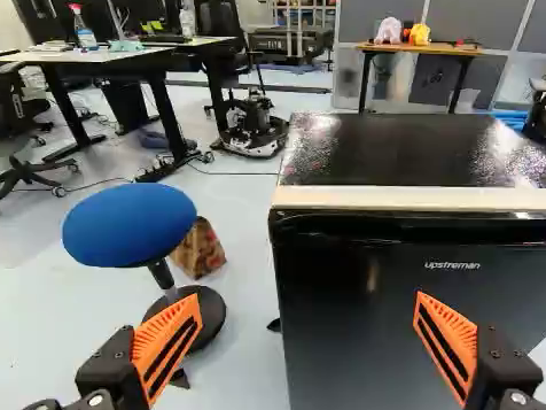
[request] Tell me the distance from the viewpoint to the surface at <482, 130>.
A. 104 cm B. 73 cm C. 150 cm D. 51 cm
[reply] D
[request] Find the distance between the surface at <482, 130> and the surface at <372, 63>.
A. 1177 cm B. 282 cm C. 577 cm
[reply] B
[request] Could you check if the surface at <227, 327> is closer to the camera than 190 cm?
A. No B. Yes
[reply] B
[request] how far between the surface at <267, 347> and the surface at <7, 302>
A. 13 cm B. 28 cm C. 123 cm D. 58 cm
[reply] C
[request] In this picture, how far from the camera is the surface at <47, 346>?
A. 216 cm B. 109 cm C. 153 cm D. 305 cm
[reply] B
[request] How much more depth does the surface at <372, 63> have than the surface at <7, 302>?
A. 309 cm B. 163 cm C. 86 cm
[reply] B
